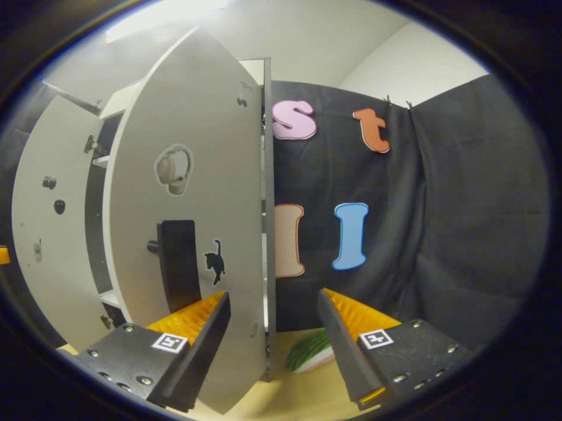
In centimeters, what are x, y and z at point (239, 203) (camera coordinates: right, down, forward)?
(-5.7, -1.1, 25.6)

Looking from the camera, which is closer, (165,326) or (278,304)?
(165,326)

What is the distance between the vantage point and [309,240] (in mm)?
710

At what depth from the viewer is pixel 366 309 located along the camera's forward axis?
0.102 metres

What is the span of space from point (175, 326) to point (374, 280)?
2.884 ft

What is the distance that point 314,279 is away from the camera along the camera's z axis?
0.715 meters

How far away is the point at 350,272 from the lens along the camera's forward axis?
72.9 cm

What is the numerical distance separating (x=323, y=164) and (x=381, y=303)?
82.0 cm

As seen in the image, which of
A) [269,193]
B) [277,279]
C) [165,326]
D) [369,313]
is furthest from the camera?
[277,279]

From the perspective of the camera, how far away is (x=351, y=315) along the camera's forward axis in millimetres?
99

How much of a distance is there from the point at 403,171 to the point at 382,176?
0.465ft

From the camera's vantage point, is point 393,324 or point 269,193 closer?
point 393,324

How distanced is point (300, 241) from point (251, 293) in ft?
1.485

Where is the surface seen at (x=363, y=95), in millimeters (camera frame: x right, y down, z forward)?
(455, -707, 767)

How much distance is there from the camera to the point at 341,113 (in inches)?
28.90

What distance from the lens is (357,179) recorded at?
0.732 m

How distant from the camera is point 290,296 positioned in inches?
27.80

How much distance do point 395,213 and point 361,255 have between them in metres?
0.273

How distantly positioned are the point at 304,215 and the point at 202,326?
0.637 meters

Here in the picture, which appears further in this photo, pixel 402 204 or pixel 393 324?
pixel 402 204

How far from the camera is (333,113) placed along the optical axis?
2.390 ft

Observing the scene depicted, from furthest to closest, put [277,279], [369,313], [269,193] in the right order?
[277,279]
[269,193]
[369,313]

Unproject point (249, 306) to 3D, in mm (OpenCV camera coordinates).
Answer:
(-49, 173, 258)
